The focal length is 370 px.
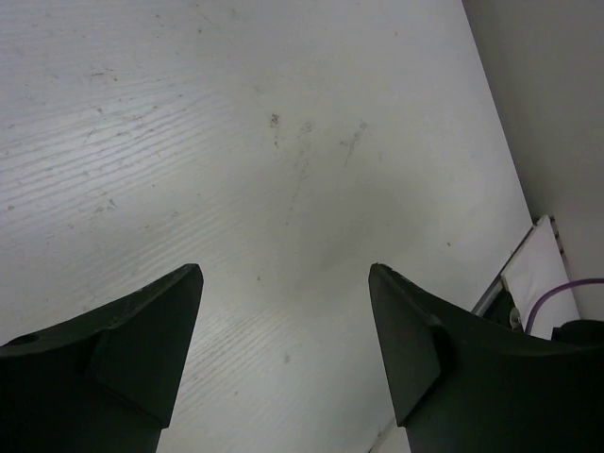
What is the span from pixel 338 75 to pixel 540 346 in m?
0.303

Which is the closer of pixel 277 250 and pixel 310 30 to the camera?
pixel 277 250

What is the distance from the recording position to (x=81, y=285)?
0.187 meters

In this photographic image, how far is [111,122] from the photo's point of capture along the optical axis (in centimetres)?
20.4

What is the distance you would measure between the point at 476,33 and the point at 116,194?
21.46 inches

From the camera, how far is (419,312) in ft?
0.300

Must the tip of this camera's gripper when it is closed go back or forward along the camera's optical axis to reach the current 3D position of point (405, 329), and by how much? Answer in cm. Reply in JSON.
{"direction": "back", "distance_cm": 4.8}

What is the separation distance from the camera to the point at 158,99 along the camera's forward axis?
221 mm

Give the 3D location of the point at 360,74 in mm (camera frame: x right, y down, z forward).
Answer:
(61, -146, 339)

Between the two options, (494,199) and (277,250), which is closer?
(277,250)

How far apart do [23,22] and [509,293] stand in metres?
0.525

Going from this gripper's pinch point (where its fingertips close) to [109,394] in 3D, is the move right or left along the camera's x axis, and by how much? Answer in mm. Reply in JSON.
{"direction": "left", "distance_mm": 36}

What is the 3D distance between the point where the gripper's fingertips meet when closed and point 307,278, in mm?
130

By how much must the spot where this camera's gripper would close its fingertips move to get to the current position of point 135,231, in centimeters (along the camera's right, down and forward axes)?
(-8.5, -1.7, 5.7)

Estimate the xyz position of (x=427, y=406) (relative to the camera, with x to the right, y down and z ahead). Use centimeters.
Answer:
(3.1, 4.1, 8.6)

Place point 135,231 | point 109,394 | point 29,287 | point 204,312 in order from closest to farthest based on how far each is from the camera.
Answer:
point 109,394, point 29,287, point 135,231, point 204,312

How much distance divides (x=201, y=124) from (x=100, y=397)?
0.193 m

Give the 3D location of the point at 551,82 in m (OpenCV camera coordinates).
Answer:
(0.347, -0.202, 0.493)

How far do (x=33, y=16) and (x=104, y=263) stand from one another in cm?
13.1

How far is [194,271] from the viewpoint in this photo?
148 millimetres

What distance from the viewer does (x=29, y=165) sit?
7.04 inches

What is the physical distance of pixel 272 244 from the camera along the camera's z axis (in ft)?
0.858

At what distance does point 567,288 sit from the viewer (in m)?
0.583

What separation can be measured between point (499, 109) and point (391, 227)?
0.347 meters

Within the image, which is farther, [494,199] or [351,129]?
[494,199]

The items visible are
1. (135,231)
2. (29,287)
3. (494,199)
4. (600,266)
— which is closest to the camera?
(29,287)

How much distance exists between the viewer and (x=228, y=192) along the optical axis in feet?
0.802
